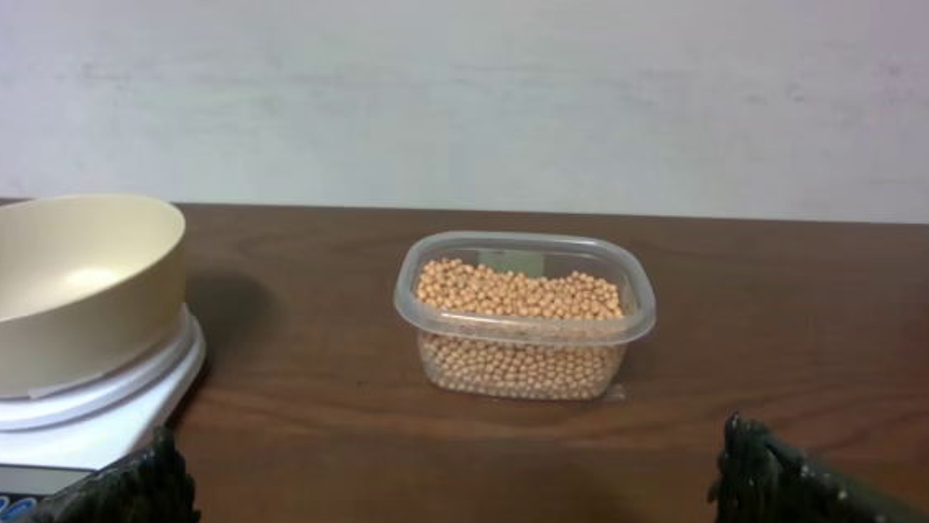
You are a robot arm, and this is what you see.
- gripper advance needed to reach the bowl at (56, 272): 27.2 centimeters.
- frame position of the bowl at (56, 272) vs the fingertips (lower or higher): Higher.
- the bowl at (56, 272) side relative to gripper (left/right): Left.
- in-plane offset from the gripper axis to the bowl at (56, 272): Left 27.5 centimeters, down 7.0 centimeters.
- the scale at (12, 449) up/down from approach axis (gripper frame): Down 12.2 centimeters.
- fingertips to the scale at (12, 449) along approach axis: 14.9 centimeters.
